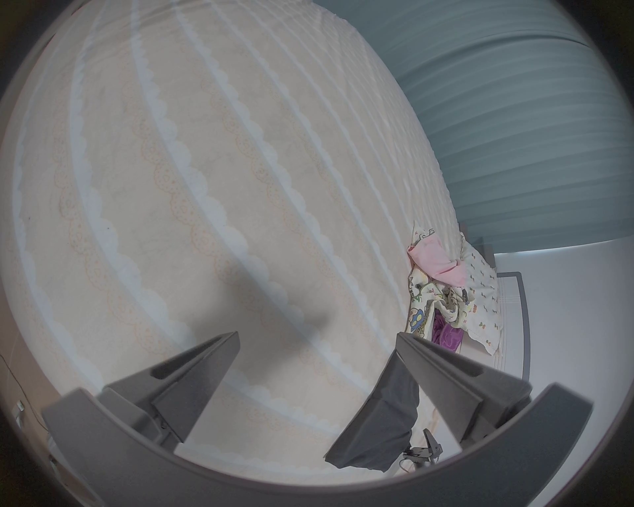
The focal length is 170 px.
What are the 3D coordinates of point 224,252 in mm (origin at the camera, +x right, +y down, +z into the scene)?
(-71, -1, 123)

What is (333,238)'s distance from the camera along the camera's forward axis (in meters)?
0.20

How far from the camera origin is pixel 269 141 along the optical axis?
0.15 meters

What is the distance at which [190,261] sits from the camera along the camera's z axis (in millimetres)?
107

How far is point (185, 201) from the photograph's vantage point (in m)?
0.11

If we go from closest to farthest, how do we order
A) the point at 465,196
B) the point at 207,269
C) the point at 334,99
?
the point at 207,269 → the point at 334,99 → the point at 465,196

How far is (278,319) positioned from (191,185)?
0.13 metres

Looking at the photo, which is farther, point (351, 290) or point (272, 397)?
point (351, 290)

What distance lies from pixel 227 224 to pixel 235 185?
0.04 m

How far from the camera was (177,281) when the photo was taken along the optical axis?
9.9cm

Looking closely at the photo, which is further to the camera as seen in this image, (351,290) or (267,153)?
(351,290)

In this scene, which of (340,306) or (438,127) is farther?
(438,127)

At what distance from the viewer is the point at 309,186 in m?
0.18

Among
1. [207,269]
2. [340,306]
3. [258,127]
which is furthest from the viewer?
[340,306]

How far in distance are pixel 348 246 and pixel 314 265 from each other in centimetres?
5.8

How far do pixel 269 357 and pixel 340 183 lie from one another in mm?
215

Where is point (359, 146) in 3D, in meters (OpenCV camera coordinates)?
(0.074, -0.182, 0.258)

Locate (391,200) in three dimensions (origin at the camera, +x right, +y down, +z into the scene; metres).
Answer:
(0.143, -0.102, 0.302)

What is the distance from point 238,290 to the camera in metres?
0.13

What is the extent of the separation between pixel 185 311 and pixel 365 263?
0.684ft

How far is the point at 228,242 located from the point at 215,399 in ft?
0.43

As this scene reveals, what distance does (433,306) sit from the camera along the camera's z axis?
30.3cm

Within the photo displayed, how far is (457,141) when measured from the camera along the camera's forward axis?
34.61 inches
